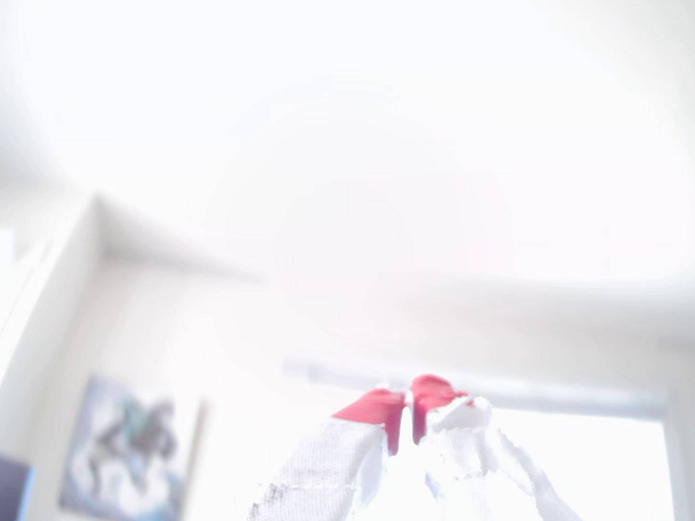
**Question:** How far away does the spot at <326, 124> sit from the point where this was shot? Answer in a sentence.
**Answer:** The spot at <326, 124> has a depth from the camera of 106.8 centimeters.

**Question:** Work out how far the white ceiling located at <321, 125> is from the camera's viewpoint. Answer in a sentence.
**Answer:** The depth of the white ceiling located at <321, 125> is 106.9 centimeters.

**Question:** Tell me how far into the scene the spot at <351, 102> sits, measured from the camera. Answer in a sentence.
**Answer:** Looking through the camera, the spot at <351, 102> is about 102.6 centimeters away.

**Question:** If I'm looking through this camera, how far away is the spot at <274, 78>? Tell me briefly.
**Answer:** The spot at <274, 78> sits 100.9 centimeters from the camera.

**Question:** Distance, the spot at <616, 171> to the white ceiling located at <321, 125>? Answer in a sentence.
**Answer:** The segment joining the spot at <616, 171> and the white ceiling located at <321, 125> has a length of 57.5 centimeters.

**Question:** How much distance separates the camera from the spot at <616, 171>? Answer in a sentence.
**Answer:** The camera sees the spot at <616, 171> at a depth of 104.7 centimeters.

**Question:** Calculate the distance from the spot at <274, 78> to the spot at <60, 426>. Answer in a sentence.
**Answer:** The straight-line distance between the spot at <274, 78> and the spot at <60, 426> is 85.8 centimeters.

